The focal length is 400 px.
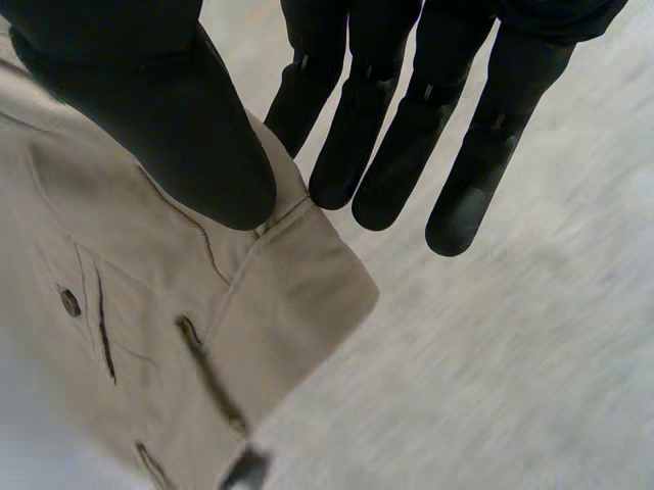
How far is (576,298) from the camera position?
0.547 metres

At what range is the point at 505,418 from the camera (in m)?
0.533

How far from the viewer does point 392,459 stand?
21.54 inches

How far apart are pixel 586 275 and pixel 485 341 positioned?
16.5cm

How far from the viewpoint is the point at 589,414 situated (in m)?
0.516

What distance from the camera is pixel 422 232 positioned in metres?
0.603

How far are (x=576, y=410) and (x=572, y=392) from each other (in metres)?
0.023

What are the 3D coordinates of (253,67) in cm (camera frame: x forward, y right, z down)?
(71.8, -12.4, -31.1)

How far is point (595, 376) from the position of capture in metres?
0.524

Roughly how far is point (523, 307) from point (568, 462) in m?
0.200

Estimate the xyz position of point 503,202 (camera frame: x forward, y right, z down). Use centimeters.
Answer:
(59.1, 26.5, -5.8)

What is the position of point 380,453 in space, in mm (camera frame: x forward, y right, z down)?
(551, 79, 292)

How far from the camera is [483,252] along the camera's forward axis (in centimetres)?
58.2

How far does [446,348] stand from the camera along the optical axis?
564 millimetres

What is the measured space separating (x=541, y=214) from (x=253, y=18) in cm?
60.2

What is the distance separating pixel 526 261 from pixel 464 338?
141 mm

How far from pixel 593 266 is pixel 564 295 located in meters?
0.057

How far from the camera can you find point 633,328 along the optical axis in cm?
52.7
